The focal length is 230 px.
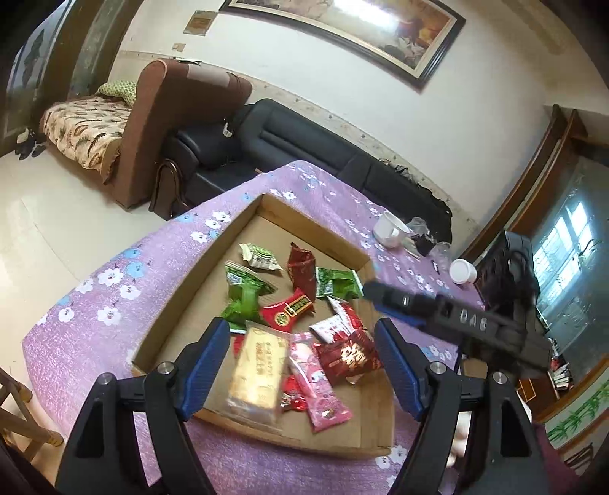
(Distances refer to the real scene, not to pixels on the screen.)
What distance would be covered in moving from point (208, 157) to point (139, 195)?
20.26 inches

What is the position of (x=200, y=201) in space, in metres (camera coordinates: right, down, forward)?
(-0.545, -0.299, 1.162)

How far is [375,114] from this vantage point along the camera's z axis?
147.8 cm

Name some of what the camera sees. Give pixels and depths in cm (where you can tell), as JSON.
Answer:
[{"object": "open purple tablecloth", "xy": [114, 305], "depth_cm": 13.9}, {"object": "pink wrapper", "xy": [320, 385], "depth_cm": 17.2}, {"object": "cardboard tray", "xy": [247, 217]}, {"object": "yellow cake bar", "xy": [259, 371], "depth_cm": 15.0}]

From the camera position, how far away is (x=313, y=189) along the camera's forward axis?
1.918 ft

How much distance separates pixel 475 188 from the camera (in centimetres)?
155.5

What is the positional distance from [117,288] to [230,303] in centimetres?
10.3

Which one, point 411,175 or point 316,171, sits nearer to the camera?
point 316,171

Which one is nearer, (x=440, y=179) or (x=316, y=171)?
(x=316, y=171)

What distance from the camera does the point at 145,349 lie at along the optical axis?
0.383ft

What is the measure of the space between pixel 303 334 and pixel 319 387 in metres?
0.058

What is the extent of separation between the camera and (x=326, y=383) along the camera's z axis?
176 mm

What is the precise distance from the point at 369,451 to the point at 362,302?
208 mm

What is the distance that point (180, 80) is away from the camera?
2.614 feet

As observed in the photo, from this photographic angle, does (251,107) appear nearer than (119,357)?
No

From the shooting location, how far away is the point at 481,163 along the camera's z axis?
1431 mm

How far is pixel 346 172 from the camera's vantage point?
1.495 meters

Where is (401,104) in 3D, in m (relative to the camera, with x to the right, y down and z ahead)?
(0.753, -1.159, 1.382)
